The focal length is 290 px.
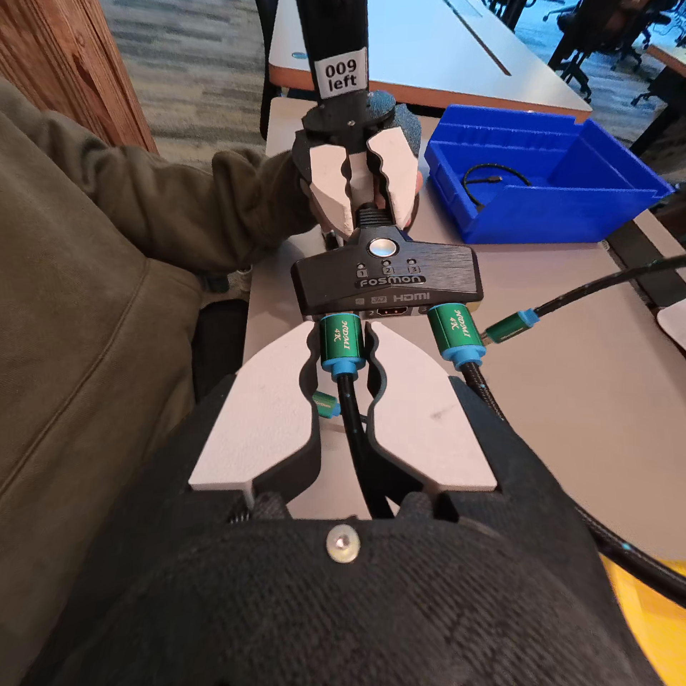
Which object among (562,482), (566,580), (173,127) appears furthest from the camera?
(173,127)

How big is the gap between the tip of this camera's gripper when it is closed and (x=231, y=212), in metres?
0.256

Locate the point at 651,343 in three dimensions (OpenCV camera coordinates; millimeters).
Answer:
(427, 1, 398)

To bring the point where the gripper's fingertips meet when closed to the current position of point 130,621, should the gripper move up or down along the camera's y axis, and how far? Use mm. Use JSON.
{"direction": "down", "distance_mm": 48}

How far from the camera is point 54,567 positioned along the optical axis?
16.3 cm

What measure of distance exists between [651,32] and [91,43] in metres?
6.507

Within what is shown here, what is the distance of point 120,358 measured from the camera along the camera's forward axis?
0.709ft

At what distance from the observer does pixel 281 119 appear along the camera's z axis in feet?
1.838

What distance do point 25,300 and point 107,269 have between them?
67mm

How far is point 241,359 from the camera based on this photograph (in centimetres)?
32.9

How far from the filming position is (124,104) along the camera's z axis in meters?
0.636

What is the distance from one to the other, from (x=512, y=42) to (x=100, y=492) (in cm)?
143.7

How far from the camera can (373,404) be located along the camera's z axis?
3.28 inches

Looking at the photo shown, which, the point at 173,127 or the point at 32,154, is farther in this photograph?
the point at 173,127

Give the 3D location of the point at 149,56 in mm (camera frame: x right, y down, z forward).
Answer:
(-1461, -2163, 2174)

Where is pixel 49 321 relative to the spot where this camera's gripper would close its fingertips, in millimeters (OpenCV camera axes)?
(-194, -7, 45)

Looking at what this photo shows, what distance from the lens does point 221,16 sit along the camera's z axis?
277.4cm

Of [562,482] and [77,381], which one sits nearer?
[77,381]

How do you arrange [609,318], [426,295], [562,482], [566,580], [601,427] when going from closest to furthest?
1. [566,580]
2. [426,295]
3. [562,482]
4. [601,427]
5. [609,318]

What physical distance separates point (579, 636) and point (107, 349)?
26.9 centimetres

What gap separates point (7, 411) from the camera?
16.6 centimetres

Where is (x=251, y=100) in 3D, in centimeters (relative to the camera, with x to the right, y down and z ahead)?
(-64.9, -171.8, 203.9)

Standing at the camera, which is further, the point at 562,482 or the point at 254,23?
the point at 254,23

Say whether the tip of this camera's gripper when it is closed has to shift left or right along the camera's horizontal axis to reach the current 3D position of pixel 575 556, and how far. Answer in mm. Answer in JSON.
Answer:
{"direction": "right", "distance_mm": 42}

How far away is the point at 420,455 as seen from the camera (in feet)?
0.228

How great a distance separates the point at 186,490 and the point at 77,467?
0.185 metres

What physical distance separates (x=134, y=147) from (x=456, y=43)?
978 millimetres
